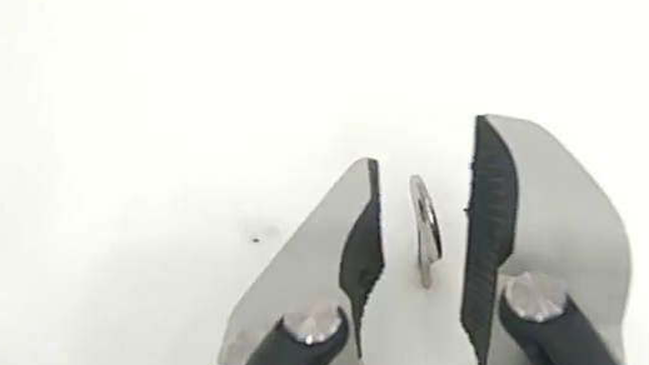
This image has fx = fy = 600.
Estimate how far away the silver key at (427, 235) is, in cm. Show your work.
Physical size ~ 2.5 cm
Edges: (421, 176), (432, 276)
Size in pixels = sqrt((432 - 421)**2 + (276 - 176)**2) = 101 px
Distance from the camera = focal length * physical size / size in pixels = 600 * 2.5 / 101 = 14.9 cm
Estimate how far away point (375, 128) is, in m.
0.15
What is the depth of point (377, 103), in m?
0.15
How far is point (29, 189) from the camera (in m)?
0.14
